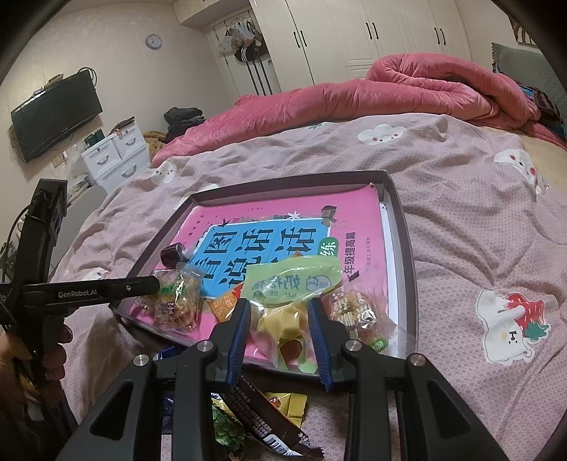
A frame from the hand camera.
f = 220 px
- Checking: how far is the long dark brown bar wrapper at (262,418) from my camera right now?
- 8.6 centimetres.
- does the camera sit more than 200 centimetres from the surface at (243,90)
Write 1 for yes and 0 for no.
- 1
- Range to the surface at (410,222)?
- 19.6 centimetres.
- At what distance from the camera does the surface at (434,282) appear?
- 14.7 centimetres.
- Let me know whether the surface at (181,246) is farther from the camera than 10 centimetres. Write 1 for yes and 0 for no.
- 1
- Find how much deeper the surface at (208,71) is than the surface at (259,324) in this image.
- 205.9 centimetres.
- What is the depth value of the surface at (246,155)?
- 44.0 centimetres.
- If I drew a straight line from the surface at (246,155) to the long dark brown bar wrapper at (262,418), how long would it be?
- 46.2 centimetres.
